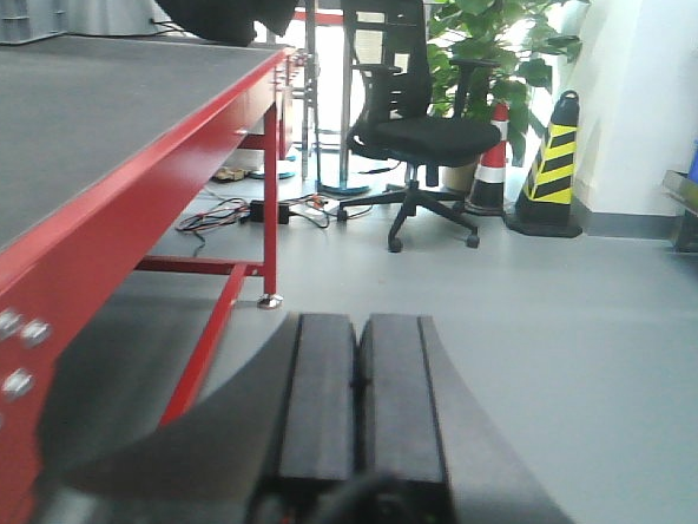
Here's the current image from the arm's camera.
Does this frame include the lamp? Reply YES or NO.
NO.
